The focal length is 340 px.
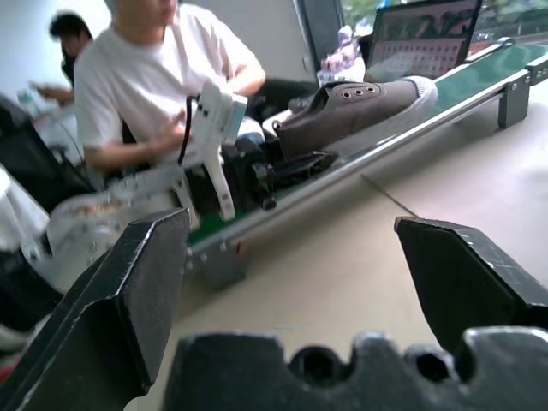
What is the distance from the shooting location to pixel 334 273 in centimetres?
35.0

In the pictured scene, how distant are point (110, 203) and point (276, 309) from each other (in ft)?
0.600

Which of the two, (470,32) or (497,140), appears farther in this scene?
(470,32)

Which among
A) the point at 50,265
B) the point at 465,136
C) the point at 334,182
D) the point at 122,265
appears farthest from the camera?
the point at 465,136

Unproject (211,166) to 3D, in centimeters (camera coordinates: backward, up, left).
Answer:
(-27.6, 3.0, 4.8)

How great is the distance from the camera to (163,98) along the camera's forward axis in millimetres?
930

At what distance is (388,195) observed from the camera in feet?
1.404

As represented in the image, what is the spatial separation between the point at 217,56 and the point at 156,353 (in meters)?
1.022

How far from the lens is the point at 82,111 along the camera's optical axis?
2.910 ft

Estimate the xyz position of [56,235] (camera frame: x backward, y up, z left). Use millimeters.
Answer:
(-261, -25, 168)

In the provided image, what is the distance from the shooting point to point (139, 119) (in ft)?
3.041

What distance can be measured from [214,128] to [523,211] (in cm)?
31.1

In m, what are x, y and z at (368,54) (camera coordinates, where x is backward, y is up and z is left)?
(-0.937, 0.415, -0.269)

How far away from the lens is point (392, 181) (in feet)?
1.465

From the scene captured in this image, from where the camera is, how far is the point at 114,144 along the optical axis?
913 mm

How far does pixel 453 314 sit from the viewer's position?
77mm

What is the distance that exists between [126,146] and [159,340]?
36.49 inches

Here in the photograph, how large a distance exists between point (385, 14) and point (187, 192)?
83.0 centimetres

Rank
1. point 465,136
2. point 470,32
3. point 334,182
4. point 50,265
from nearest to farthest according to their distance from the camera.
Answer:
point 50,265 → point 334,182 → point 465,136 → point 470,32

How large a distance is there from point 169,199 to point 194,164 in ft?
0.129

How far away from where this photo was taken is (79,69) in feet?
2.885

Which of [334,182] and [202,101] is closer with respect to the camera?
[202,101]
